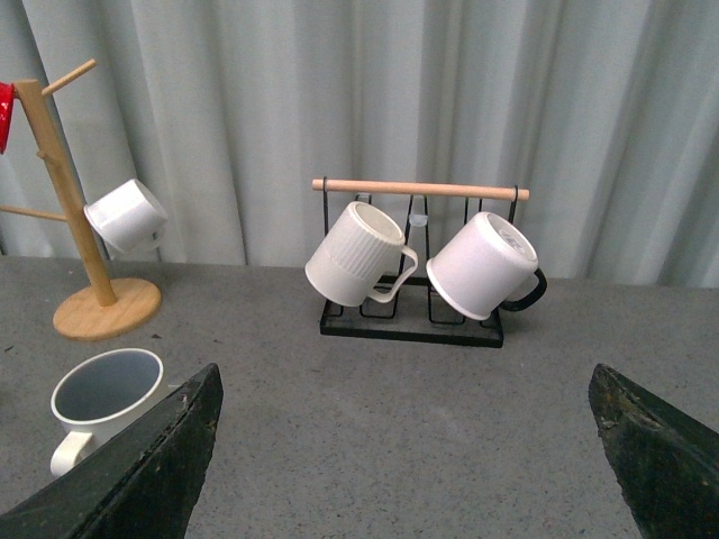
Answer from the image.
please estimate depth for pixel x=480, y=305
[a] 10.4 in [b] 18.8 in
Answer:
[b]
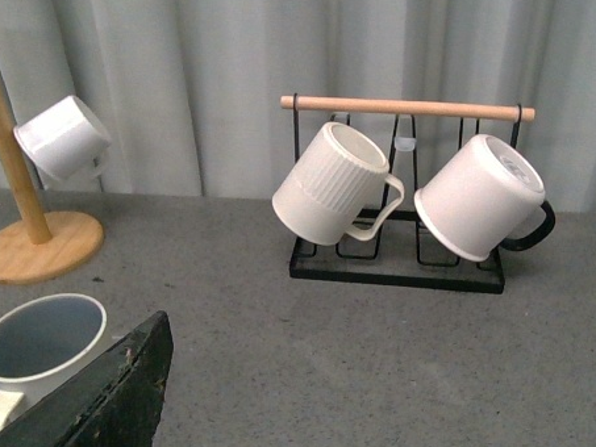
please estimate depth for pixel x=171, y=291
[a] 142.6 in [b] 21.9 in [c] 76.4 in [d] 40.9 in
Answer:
[b]
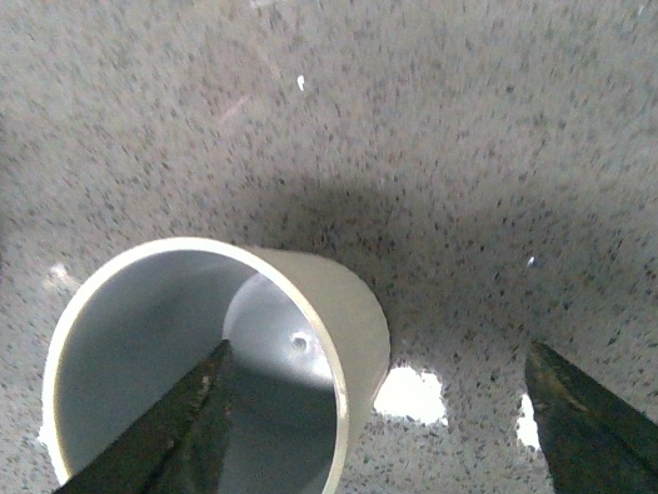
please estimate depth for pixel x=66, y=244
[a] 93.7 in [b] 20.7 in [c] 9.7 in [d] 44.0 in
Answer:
[c]
